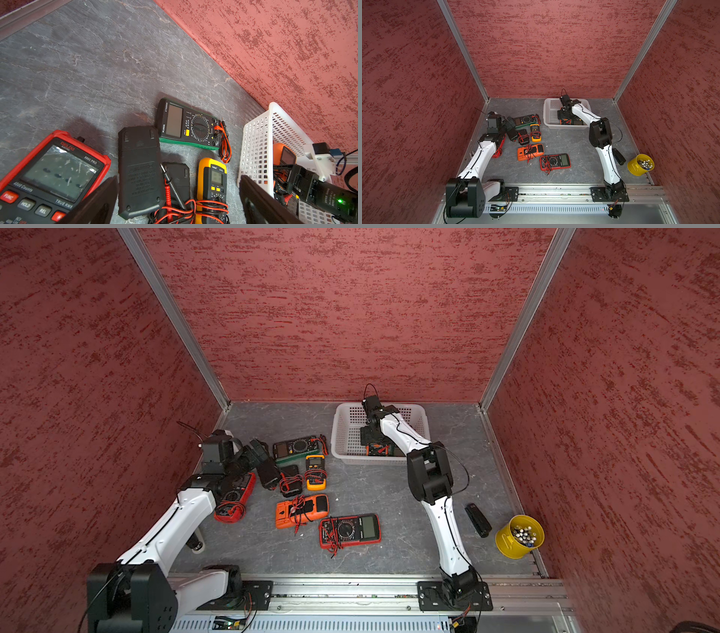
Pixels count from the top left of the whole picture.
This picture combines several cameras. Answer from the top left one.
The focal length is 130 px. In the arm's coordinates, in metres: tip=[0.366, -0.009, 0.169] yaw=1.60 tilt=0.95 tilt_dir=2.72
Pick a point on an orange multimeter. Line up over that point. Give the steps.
Orange multimeter: at (285, 155)
Going straight down, the gripper lands at: (139, 172)
Offset right in the picture ≈ 0.412 m
Offset up in the picture ≈ 0.027 m
Picture right, in the arm's axes = (cos(yaw), sin(yaw)) = (cos(1.60), sin(1.60)) = (-0.029, 1.000)
Picture up, in the arm's axes = (-sin(yaw), cos(yaw)) = (-1.000, -0.029)
Move = offset right × picture right + offset up × picture up = 0.412 × (-0.029, 1.000) + 0.027 × (-1.000, -0.029) = (-0.039, 0.411) m
Goal = tip + move = (0.366, -0.009) + (-0.039, 0.411) = (0.327, 0.402) m
Distance to move = √((-0.039)² + 0.411²) = 0.413 m
Lined up already (within 0.02 m)? 0.413 ≥ 0.02, so no
